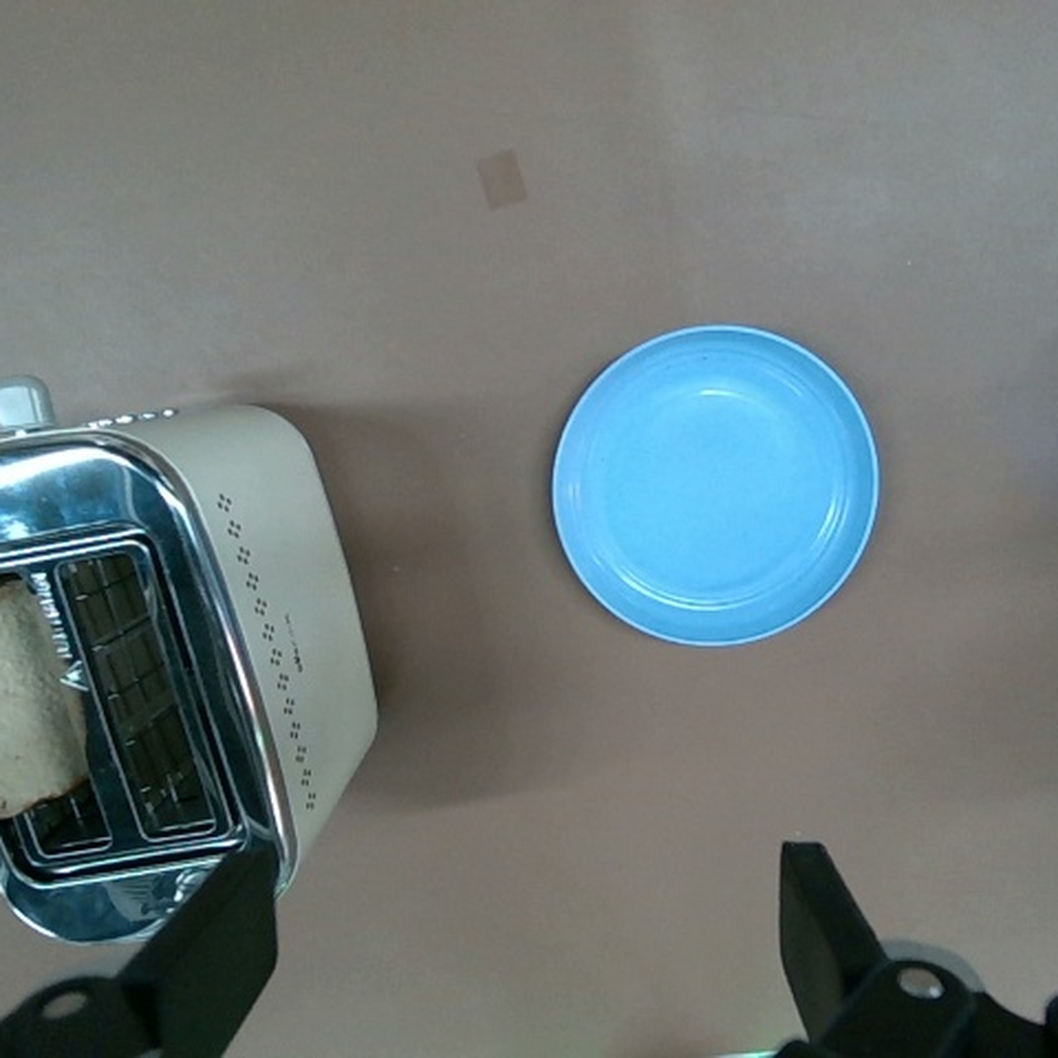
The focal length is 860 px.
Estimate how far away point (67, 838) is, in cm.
41.4
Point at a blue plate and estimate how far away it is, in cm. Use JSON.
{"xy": [715, 497], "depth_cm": 54.3}
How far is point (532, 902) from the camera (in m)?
0.619
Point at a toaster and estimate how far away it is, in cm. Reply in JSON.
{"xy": [170, 538], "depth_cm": 37.3}
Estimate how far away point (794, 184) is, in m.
0.507
